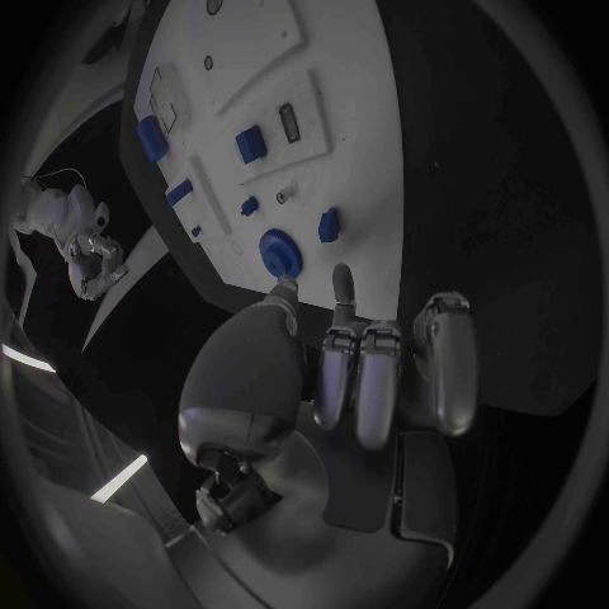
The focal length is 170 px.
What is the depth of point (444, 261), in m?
0.123
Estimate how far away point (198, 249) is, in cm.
37.9
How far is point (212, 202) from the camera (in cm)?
20.9
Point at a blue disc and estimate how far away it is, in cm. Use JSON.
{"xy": [282, 256], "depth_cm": 20.4}
